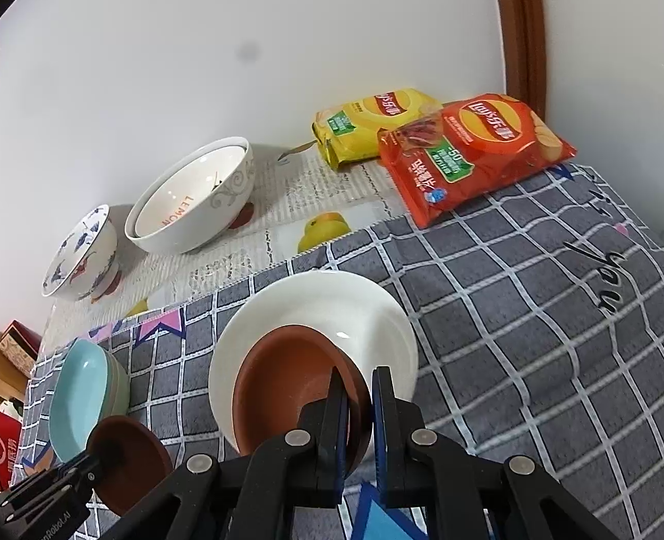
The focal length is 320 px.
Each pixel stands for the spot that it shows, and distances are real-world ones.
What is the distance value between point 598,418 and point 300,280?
218 millimetres

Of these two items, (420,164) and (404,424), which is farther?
(420,164)

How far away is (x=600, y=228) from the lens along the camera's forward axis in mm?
203

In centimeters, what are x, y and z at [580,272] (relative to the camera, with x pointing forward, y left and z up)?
(18.6, -18.6, 0.2)

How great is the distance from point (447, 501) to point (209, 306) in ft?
0.947

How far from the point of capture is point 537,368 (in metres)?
0.155

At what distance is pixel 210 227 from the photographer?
331mm

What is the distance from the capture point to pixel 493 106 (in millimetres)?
264

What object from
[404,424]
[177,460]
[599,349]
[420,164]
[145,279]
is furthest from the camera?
[145,279]

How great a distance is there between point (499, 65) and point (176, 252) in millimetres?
575

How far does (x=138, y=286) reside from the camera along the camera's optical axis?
37.4cm

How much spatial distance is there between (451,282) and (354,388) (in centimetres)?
15.4

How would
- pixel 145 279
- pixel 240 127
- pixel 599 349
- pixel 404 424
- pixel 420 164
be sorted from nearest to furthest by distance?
pixel 404 424 → pixel 599 349 → pixel 420 164 → pixel 145 279 → pixel 240 127

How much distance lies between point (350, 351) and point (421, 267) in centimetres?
9.2

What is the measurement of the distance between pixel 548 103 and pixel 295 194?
451 millimetres

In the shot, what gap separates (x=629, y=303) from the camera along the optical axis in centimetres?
15.2

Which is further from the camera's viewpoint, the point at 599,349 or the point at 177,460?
the point at 177,460

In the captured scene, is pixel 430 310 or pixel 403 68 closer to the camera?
pixel 430 310

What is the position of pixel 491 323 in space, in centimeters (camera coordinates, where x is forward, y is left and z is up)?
(19.9, -11.2, -3.6)

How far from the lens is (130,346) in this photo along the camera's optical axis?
300 mm

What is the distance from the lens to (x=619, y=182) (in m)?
0.302

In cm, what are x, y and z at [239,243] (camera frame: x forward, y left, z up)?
(33.8, 10.2, 3.0)

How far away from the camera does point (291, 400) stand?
0.132 meters
